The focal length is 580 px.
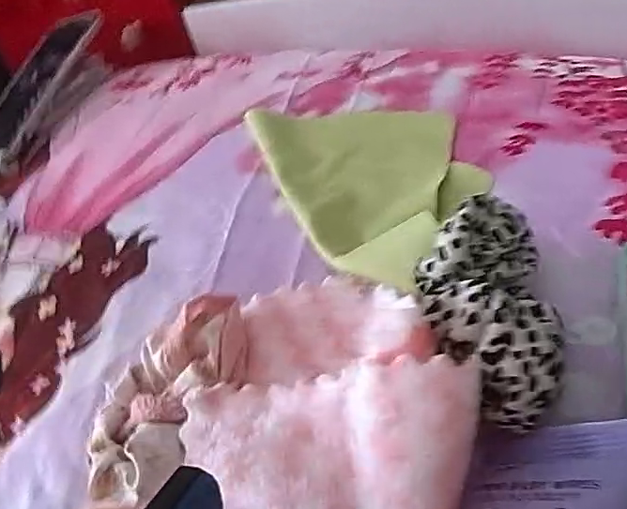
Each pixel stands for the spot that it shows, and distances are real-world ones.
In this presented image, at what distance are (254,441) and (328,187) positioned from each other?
15.6cm

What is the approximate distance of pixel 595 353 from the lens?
0.197 m

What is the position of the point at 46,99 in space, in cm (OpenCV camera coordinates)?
(-23.5, -13.2, 44.7)

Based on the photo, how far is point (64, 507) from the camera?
0.705 feet

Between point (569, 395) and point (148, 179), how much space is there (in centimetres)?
27.8

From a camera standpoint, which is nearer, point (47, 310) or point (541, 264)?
point (541, 264)

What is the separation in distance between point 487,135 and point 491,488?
20.3 cm

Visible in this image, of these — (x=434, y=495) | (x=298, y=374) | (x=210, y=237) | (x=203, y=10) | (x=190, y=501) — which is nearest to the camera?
(x=190, y=501)

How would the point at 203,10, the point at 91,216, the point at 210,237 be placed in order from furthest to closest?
the point at 203,10, the point at 91,216, the point at 210,237

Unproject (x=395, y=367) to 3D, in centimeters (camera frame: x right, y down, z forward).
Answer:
(2.3, 3.3, 16.2)

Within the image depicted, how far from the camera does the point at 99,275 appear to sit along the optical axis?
308 millimetres

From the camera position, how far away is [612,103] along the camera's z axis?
294 millimetres

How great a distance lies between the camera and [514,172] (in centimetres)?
27.6

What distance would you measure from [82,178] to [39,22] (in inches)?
12.00

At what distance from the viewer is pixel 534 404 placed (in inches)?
6.36

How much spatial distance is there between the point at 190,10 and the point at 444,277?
39.2 centimetres

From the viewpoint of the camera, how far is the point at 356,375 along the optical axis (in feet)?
0.562

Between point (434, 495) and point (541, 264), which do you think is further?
point (541, 264)

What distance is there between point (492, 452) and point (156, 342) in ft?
0.439

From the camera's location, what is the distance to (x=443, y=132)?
310 mm

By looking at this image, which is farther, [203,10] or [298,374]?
[203,10]

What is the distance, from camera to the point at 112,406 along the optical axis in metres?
0.214

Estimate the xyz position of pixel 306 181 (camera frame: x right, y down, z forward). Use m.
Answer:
(-0.004, -0.038, 0.304)
